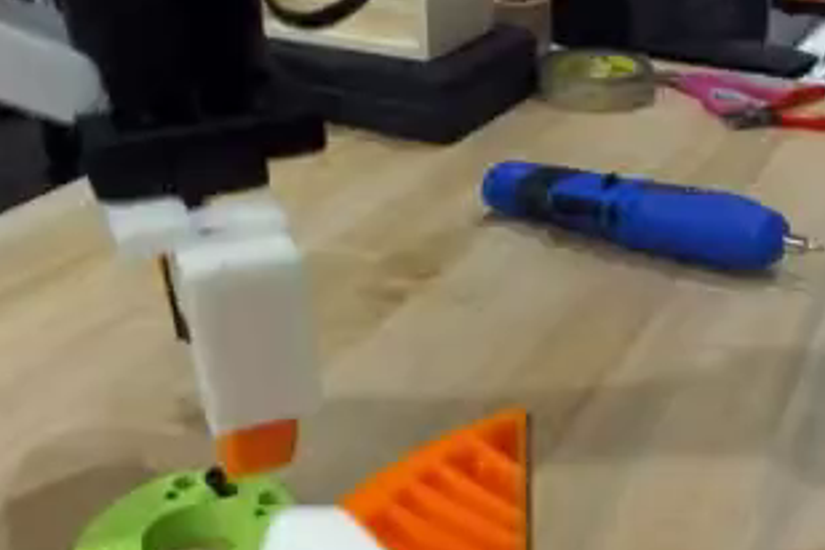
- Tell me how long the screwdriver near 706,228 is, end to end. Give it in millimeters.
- 220 mm
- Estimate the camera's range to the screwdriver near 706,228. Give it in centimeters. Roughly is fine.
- 59 cm
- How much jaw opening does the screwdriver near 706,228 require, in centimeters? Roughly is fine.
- 4 cm
